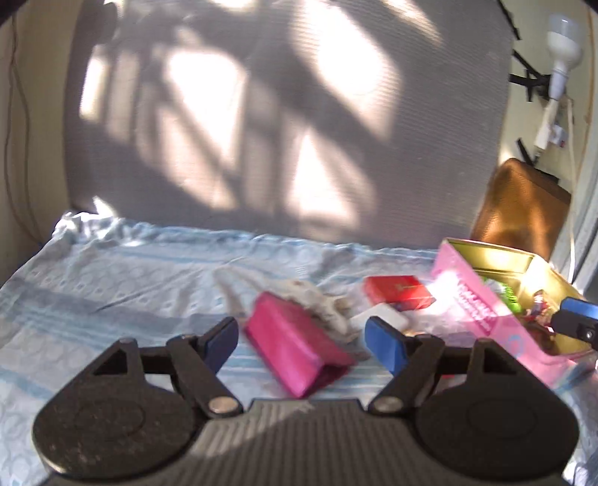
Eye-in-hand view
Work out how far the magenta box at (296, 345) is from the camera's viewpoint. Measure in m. 0.224 m or so.
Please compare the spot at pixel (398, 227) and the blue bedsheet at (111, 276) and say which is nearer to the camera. The closer one is the blue bedsheet at (111, 276).
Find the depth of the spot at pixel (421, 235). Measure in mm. The camera is 488 mm from the spot at pixel (421, 235).
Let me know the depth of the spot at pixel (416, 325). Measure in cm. Its depth is about 33.5 cm.
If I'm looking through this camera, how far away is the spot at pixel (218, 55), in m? Estimated at 0.297 m.
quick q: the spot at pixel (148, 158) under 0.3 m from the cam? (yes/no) No.
